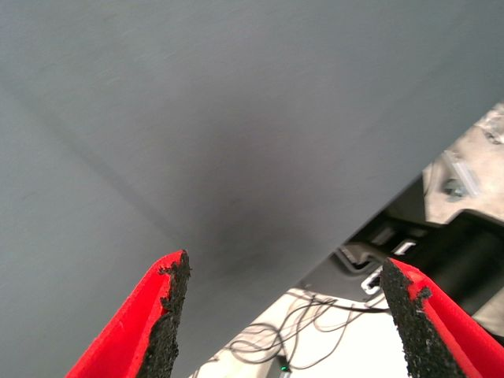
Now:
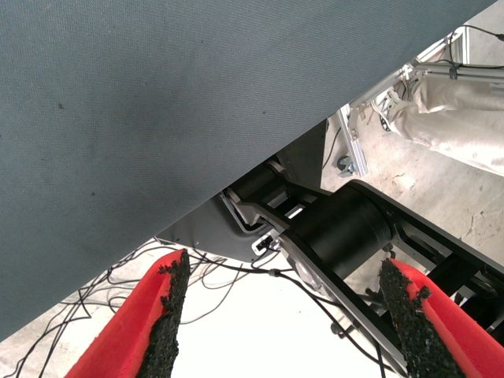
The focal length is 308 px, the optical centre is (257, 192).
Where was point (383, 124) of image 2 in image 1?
[490, 138]
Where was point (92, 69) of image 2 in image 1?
[252, 176]
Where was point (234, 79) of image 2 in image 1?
[344, 161]
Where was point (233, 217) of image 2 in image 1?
[340, 258]
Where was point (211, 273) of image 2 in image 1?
[323, 315]
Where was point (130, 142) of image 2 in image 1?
[277, 218]
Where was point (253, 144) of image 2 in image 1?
[365, 204]
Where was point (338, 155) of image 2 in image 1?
[441, 180]
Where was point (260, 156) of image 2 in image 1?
[371, 212]
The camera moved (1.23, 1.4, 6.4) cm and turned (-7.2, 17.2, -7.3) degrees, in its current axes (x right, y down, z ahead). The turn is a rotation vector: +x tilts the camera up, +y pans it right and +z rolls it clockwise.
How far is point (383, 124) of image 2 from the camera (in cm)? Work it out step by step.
Same point in image 1: (490, 138)
Lens distortion: small
With the camera's turn undone = (490, 138) rotated by (7.2, -17.2, 7.3) degrees = (378, 130)
Parallax in y = 130 - 124 = 6 px, too small to triangulate
Estimated depth ≈ 136.9 cm
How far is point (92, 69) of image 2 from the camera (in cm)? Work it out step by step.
Same point in image 1: (252, 176)
Lens distortion: small
With the camera's turn undone = (252, 176) rotated by (7.2, -17.2, 7.3) degrees = (160, 128)
Parallax in x = 160 - 92 = 68 px
Pixels from centre = 160 - 257 = -97 px
Depth = (focal length · move right - pixels from centre · move ahead) / parallax = (308 · 1.23 - (-97) · 6.4) / 68 = (378.84 - (-620.8)) / 68 = 999.64 / 68 = 14.7 cm
